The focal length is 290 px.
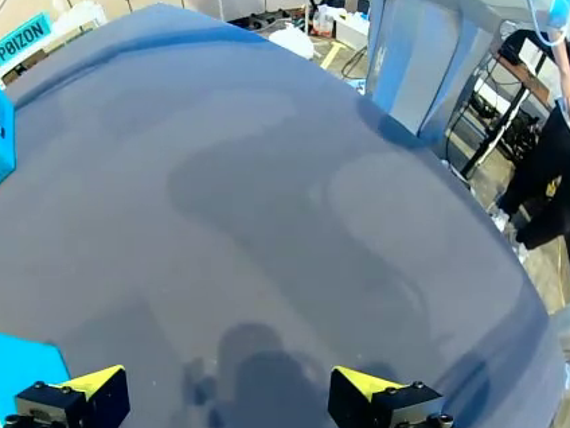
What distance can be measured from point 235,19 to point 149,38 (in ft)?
6.67

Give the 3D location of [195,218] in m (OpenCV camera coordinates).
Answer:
(-0.112, 0.005, 0.345)

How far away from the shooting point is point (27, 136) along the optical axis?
1.431 ft

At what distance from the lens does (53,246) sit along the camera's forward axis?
0.31 meters

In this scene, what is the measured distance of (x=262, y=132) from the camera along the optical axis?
430 mm

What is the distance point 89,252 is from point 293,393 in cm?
31.2

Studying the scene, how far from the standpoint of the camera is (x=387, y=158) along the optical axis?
426 mm

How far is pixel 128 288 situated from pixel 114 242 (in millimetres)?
70

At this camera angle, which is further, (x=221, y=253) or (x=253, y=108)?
(x=253, y=108)

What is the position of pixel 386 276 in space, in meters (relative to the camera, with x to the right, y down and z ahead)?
(0.126, 0.071, 0.326)

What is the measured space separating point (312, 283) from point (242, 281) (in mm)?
79

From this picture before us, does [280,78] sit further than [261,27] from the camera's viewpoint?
No

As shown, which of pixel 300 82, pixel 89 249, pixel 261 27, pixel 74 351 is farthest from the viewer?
pixel 261 27

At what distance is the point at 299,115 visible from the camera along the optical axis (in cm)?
45.8

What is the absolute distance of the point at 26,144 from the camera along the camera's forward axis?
1.383 ft

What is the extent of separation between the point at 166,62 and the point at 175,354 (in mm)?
605

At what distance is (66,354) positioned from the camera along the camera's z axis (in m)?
0.24

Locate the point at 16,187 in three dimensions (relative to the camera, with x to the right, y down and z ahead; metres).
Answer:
(-0.496, -0.080, 0.361)

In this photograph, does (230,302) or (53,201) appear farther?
(53,201)

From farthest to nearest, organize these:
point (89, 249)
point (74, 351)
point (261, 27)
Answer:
point (261, 27) > point (89, 249) > point (74, 351)

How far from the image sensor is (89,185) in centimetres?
36.6

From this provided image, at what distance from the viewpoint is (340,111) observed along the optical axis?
0.47 metres

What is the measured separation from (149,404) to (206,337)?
0.10 meters
